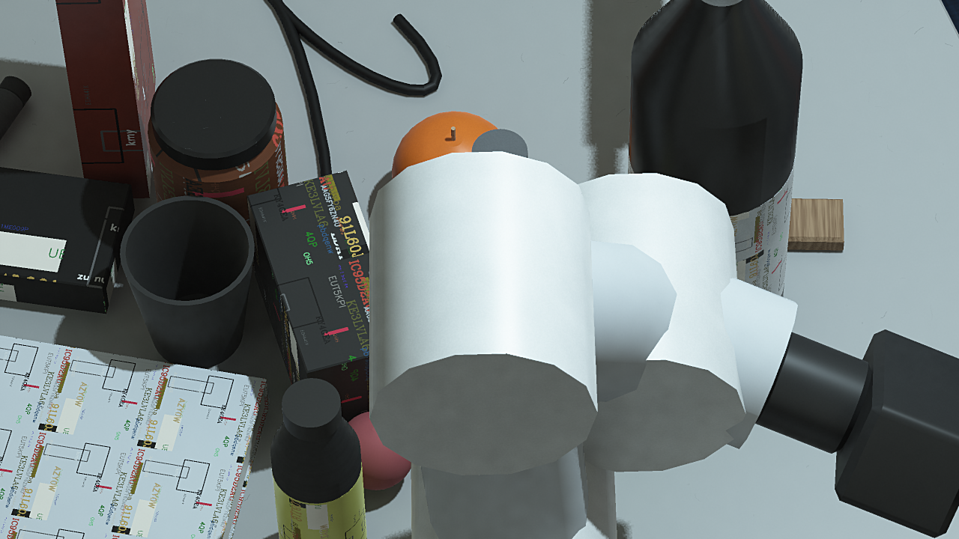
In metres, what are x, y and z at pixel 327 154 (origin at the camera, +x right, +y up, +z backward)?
(-0.087, 0.066, -2.312)

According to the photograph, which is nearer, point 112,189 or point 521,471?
point 521,471

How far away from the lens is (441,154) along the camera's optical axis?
223.9cm

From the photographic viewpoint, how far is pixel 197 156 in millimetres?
2183

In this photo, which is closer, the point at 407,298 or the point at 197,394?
the point at 407,298

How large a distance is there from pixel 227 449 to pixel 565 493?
1.016 ft

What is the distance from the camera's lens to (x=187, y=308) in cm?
216.8

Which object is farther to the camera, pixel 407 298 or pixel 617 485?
pixel 617 485

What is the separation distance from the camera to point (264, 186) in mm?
2218

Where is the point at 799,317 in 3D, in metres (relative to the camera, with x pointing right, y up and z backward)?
(0.179, -0.027, -2.250)

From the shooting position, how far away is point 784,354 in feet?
6.417

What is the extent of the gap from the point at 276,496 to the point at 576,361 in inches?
13.95

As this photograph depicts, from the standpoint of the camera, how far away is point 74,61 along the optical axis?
219.8cm

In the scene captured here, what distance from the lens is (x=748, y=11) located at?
6.607 ft

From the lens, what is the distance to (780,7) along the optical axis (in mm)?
2377

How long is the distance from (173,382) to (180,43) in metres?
0.257

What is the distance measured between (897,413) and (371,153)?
0.485 m
